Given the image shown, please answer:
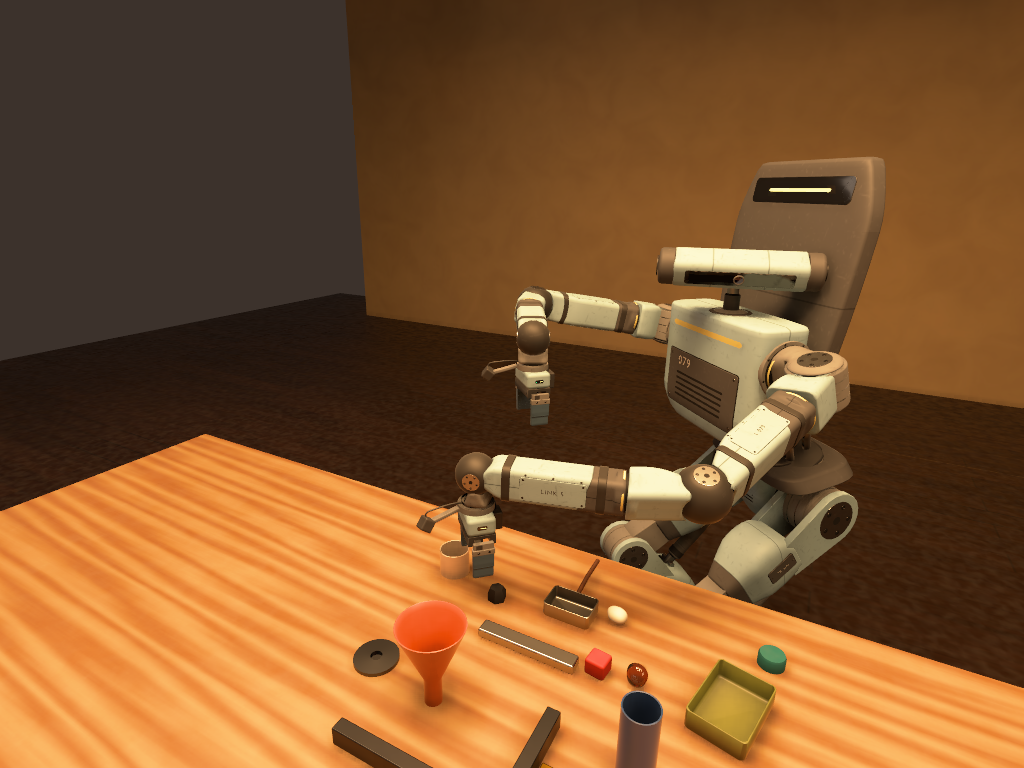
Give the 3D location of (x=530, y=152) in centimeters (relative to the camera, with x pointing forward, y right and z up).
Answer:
(557.0, 17.8, 222.6)

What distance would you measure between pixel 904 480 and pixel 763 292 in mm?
2416

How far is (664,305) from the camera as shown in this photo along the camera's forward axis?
169.7 cm

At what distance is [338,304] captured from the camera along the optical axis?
7759 millimetres

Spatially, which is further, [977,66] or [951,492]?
[977,66]

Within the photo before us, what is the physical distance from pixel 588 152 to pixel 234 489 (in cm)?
471.7

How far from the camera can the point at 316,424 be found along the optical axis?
3840 mm

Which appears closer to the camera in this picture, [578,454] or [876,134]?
[578,454]

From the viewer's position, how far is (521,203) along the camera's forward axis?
575.9 cm

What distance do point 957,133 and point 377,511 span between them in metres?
4.813

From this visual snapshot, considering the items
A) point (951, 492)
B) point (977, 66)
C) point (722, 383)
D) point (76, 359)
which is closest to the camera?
point (722, 383)

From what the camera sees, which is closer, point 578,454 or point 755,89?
point 578,454

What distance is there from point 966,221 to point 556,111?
337.1cm

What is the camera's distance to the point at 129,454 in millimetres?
3378

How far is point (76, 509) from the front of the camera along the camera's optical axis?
1397 mm

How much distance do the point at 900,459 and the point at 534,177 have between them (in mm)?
3888

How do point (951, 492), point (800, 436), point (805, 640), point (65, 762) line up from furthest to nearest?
point (951, 492) > point (800, 436) > point (805, 640) > point (65, 762)

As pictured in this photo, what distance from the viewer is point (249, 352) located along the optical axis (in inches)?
215.48

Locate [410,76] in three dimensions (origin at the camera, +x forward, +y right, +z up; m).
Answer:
(5.955, -1.043, 3.161)

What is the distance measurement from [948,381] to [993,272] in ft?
2.780

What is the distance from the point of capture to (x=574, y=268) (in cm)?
568.3

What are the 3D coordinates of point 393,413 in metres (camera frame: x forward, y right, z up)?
(4.045, -0.827, -0.206)

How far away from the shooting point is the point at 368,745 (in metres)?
0.784
